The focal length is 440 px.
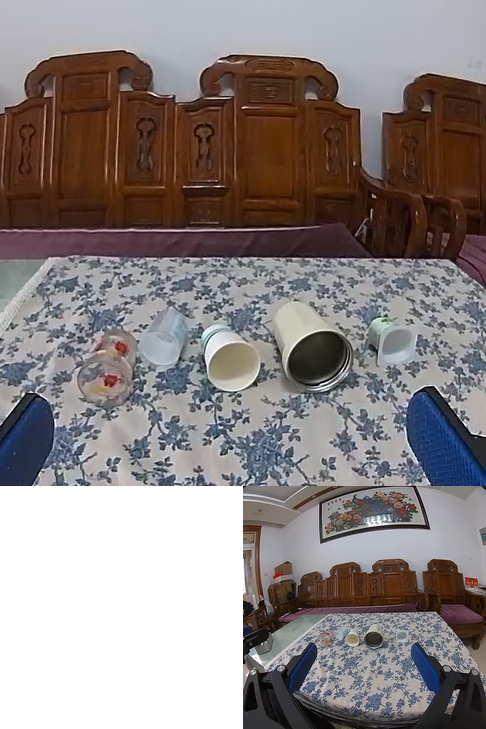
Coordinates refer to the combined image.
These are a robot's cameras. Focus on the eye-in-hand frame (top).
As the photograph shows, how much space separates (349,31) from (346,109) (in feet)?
1.095

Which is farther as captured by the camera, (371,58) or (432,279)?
(371,58)

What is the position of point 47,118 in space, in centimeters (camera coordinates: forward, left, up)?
(157.6, 76.8, 50.6)

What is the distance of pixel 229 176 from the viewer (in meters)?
1.634

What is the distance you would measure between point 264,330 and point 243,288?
0.525 feet

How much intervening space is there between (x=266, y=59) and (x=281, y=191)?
0.515 metres

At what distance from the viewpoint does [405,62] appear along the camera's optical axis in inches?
63.77

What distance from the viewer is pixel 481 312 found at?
2.562 feet

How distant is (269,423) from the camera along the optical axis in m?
0.494

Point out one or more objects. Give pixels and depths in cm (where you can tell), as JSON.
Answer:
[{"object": "small white cup", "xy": [392, 340], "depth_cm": 61.3}, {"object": "white paper cup", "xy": [230, 357], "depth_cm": 54.7}, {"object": "carved wooden sofa", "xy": [189, 186], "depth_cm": 162.2}, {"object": "clear plastic cup", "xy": [162, 337]}, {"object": "large cream steel-lined tumbler", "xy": [312, 348], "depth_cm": 55.8}]

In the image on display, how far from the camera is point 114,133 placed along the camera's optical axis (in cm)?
159.6

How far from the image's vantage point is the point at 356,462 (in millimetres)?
430

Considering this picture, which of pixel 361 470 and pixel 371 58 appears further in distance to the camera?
pixel 371 58

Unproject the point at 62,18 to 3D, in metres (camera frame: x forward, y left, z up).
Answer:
(1.510, 0.722, 0.923)

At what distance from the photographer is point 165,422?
0.483 m

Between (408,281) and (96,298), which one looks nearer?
(96,298)

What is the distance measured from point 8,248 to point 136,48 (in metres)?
0.896

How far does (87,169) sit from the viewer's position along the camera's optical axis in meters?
1.604
